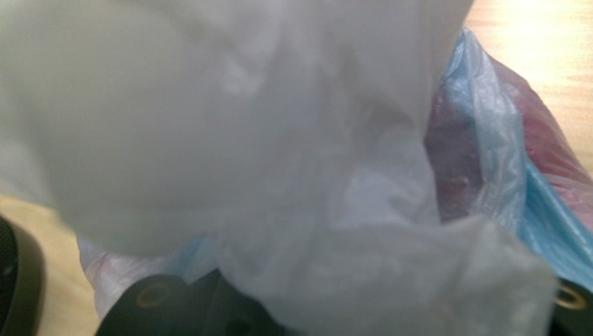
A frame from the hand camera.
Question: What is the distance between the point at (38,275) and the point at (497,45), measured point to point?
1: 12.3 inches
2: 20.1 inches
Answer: 1

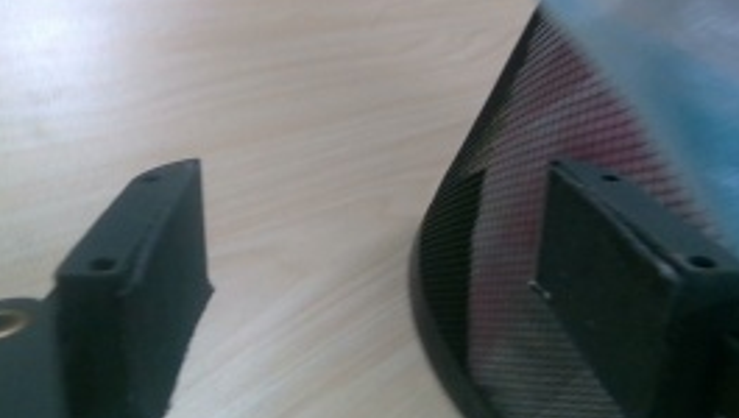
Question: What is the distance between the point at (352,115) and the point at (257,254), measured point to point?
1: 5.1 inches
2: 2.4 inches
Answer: 1

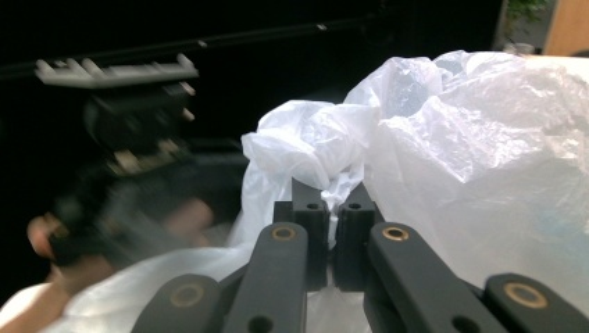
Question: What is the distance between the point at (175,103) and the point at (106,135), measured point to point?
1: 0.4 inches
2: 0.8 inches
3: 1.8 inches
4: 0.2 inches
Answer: 3

